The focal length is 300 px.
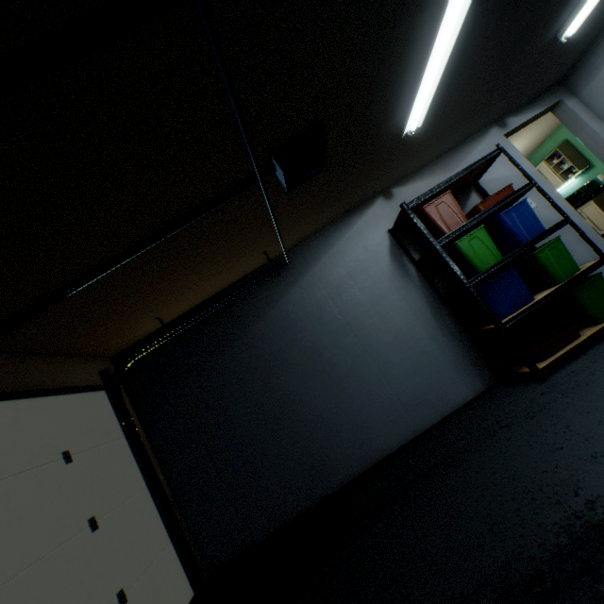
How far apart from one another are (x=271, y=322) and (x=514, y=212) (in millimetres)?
2691

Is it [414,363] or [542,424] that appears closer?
[542,424]

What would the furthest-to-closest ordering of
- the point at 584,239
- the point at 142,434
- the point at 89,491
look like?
1. the point at 142,434
2. the point at 584,239
3. the point at 89,491

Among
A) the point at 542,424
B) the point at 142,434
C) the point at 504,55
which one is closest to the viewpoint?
the point at 542,424

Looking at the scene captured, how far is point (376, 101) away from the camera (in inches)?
86.7

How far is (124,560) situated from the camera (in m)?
2.23

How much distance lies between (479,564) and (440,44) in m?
2.91

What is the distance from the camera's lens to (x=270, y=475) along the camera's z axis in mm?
3113

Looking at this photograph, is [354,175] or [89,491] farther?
[354,175]

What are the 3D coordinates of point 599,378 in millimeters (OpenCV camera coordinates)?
(2066, 534, 2096)

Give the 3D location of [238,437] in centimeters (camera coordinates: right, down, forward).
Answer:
(-68, 144, 321)

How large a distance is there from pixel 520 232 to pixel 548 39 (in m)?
1.78

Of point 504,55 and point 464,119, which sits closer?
point 504,55

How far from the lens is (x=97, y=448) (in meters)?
2.58

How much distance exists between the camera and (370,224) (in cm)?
362

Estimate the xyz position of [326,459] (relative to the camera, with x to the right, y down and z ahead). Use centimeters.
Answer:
(25, 162, 311)

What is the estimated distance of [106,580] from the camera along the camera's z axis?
6.68 ft

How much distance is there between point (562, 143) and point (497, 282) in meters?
6.19

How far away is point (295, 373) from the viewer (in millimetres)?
3311

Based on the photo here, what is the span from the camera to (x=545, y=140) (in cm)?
689

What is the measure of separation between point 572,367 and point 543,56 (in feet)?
9.97

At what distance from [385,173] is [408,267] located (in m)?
1.07

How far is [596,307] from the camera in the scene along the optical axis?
2.71 meters
